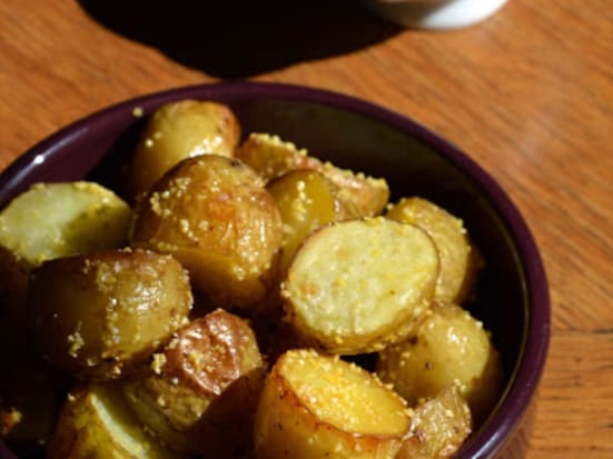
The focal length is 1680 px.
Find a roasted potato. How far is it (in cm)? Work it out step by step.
Position in the image: (106, 309)
Opposite edges: (33, 328), (189, 287)
Span in the image = √((189 − 33)² + (328 − 287)²) = 161 px
Real span ≈ 3.7 cm
Distance = focal length × real span ÷ span in the image = 1680 × 3.7 ÷ 161 = 38.6 cm
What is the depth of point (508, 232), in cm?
43.6
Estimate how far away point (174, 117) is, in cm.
45.0
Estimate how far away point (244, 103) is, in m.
0.47
